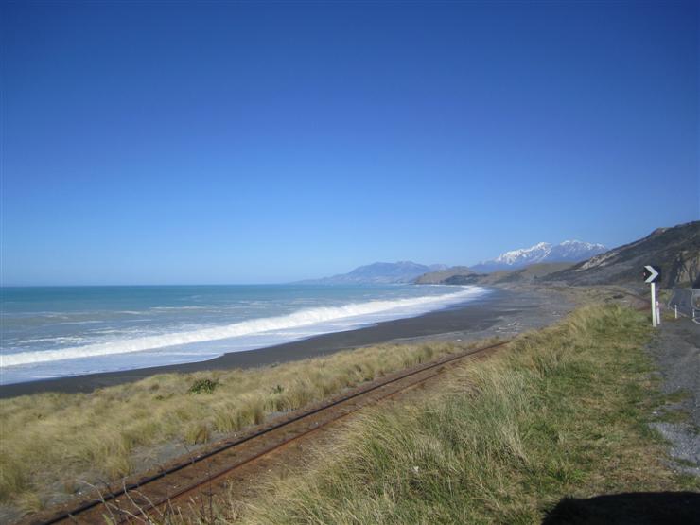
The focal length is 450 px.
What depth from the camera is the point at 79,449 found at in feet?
27.9

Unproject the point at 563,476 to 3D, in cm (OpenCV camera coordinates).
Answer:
(211, 212, 450)

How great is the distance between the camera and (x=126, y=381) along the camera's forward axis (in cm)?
1902

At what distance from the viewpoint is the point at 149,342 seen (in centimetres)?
3081

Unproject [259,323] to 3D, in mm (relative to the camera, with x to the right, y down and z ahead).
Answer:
(-8117, 5524, 40844)

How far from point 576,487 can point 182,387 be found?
1436 centimetres

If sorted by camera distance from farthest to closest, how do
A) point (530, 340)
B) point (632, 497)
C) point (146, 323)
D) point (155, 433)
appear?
point (146, 323)
point (530, 340)
point (155, 433)
point (632, 497)

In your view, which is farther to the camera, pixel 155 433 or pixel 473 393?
pixel 155 433

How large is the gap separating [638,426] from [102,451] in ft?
28.3

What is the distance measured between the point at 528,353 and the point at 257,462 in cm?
718

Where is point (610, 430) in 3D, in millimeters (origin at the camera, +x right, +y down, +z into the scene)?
(3281, 2120, 5723)

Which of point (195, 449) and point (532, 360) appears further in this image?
point (532, 360)

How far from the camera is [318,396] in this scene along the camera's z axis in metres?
11.7

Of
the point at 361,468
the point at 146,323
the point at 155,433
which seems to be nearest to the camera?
the point at 361,468

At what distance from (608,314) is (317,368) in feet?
41.2

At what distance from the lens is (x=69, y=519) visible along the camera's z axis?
5484 millimetres

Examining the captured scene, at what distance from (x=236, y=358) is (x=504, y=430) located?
2034 cm

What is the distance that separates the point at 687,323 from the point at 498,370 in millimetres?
13007

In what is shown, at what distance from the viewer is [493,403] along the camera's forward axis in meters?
6.32

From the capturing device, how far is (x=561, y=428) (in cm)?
580

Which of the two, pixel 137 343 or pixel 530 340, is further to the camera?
pixel 137 343

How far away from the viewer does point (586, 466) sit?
473 centimetres

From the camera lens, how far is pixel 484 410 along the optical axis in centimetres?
602
